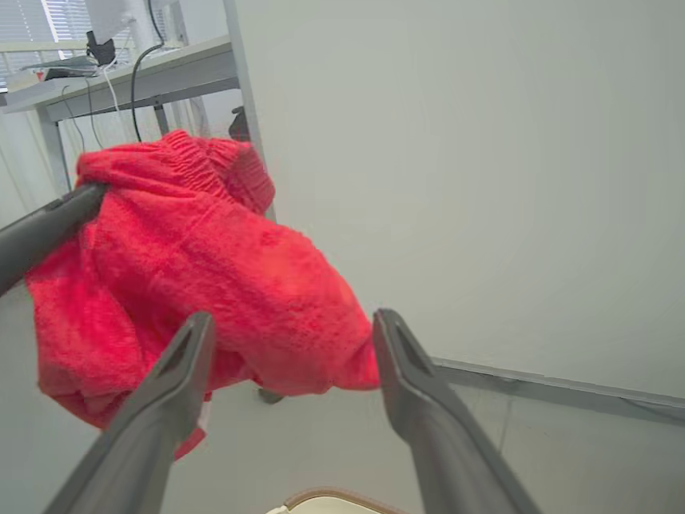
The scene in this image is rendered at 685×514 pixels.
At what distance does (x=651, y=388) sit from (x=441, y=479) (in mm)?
854

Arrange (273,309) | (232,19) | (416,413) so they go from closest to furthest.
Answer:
1. (416,413)
2. (273,309)
3. (232,19)

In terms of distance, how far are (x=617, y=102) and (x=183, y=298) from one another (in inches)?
25.63

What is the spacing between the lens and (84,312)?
16.2 centimetres

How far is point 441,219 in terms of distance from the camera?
2.436ft

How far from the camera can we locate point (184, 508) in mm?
638

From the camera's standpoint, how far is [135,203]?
0.572ft

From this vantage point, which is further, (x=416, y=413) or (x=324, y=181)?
(x=324, y=181)

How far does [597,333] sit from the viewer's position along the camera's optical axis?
718mm

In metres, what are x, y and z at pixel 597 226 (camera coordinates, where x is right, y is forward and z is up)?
(0.388, 0.656, 0.045)

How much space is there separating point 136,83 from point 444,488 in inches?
46.28

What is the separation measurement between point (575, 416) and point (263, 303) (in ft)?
2.740

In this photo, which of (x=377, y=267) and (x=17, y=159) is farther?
(x=17, y=159)

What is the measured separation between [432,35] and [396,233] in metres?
0.328

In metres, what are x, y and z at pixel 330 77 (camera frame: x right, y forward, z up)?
(-0.024, 0.715, 0.313)

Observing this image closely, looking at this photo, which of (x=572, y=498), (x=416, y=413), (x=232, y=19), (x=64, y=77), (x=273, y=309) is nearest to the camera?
(x=416, y=413)

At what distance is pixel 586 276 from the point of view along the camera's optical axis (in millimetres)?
689

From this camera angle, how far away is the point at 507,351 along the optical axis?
79.3cm

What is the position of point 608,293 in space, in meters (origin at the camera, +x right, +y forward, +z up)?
(0.428, 0.687, -0.062)

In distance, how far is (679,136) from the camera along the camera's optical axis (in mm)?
578

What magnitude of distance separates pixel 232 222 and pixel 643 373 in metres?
0.807

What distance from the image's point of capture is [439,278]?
2.590 ft

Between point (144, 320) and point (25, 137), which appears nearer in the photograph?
point (144, 320)
